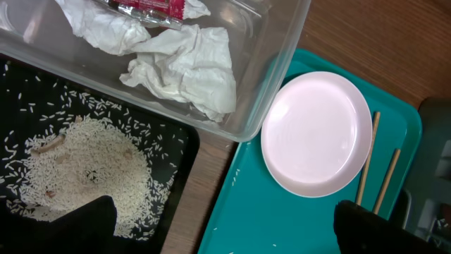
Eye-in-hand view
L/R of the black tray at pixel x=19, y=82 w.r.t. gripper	left
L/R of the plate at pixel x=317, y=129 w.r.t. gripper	right
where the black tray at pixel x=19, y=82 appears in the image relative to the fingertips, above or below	above
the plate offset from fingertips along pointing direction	9.7 in
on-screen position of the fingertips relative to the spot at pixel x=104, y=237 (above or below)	above
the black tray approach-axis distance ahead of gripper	7.3 in
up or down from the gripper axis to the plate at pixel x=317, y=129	down
